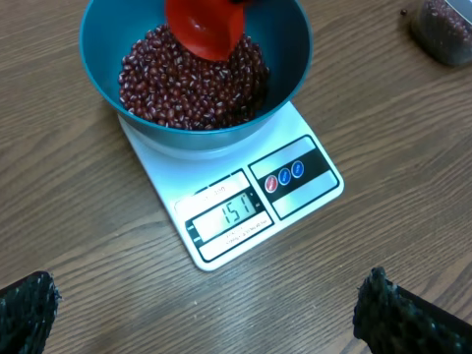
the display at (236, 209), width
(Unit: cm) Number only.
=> 2.1
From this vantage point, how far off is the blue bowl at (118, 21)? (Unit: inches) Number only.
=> 10.2
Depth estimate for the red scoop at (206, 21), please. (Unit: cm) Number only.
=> 25.0
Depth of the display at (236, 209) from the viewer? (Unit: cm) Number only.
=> 26.9
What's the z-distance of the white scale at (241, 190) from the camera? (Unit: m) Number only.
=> 0.274
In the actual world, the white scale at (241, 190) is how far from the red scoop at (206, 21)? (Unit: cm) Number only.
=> 13.9
